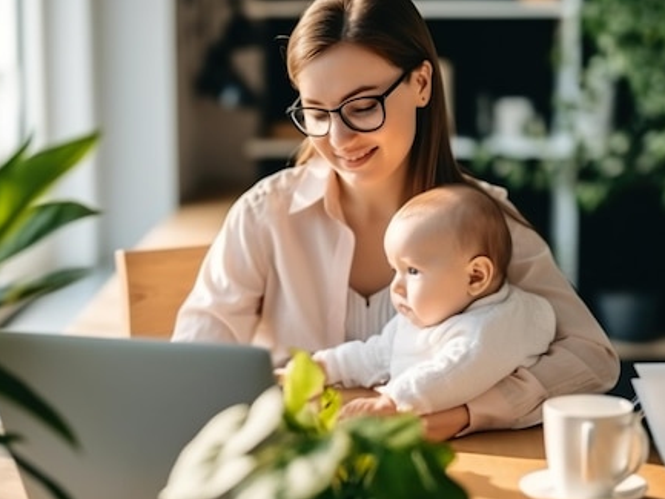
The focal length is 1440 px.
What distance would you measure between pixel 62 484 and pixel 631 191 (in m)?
3.46

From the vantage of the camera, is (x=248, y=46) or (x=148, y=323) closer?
(x=148, y=323)

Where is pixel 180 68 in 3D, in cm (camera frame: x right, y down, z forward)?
(-44, -52, 417)

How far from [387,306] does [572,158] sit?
96.5 inches

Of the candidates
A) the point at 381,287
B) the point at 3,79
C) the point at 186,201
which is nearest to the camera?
the point at 381,287

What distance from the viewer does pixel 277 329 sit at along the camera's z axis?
2.11 m

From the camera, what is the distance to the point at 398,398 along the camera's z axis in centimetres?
164

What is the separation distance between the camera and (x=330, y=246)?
2.07m

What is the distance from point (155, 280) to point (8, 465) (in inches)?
28.4

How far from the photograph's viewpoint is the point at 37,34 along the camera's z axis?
11.9ft

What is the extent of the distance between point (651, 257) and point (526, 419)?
9.90 feet

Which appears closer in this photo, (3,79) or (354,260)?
(354,260)

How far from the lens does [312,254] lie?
2096 millimetres

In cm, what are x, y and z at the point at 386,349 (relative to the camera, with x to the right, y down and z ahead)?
(7, 13, 182)

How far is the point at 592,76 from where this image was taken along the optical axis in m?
4.36

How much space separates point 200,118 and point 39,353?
10.9 ft

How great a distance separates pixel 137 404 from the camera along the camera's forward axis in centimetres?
128

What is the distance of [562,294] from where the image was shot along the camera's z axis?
1860 mm

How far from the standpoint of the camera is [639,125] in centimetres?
442

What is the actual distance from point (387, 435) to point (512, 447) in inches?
24.0

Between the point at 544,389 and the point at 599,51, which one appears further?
the point at 599,51

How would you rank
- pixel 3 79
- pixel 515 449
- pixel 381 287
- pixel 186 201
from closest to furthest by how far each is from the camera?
pixel 515 449
pixel 381 287
pixel 3 79
pixel 186 201

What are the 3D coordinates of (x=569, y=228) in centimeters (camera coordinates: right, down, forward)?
(74, -7, 453)
